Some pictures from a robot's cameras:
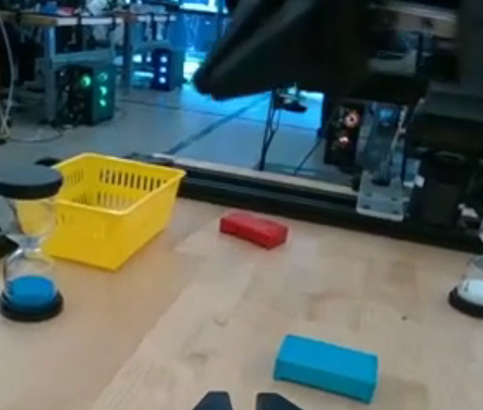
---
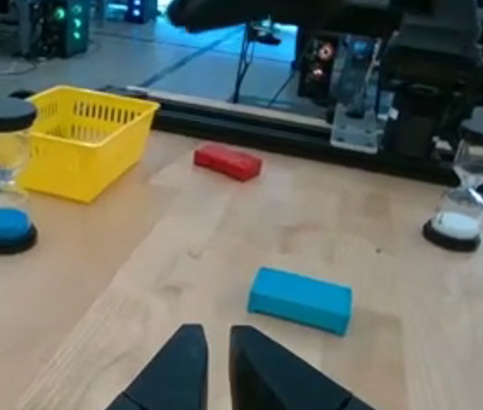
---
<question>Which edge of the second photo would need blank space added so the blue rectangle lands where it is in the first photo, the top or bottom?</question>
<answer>top</answer>
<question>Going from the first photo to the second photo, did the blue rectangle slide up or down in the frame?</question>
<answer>up</answer>
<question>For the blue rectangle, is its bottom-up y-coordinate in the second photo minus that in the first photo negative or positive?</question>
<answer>positive</answer>
